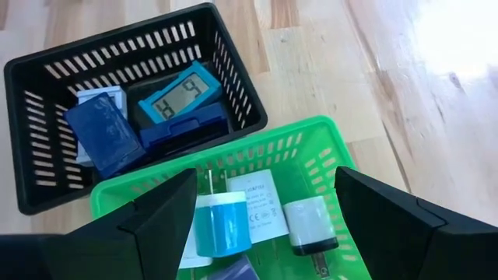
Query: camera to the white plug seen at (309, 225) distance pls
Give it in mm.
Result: 163 millimeters.
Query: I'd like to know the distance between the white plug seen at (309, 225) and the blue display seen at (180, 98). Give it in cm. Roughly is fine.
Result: 14 centimeters.
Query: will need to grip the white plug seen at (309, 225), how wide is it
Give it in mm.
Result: 28 millimeters.
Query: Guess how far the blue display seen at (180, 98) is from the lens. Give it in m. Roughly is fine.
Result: 0.21 meters.
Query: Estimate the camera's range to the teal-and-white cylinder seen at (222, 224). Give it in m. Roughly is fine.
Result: 0.14 meters.
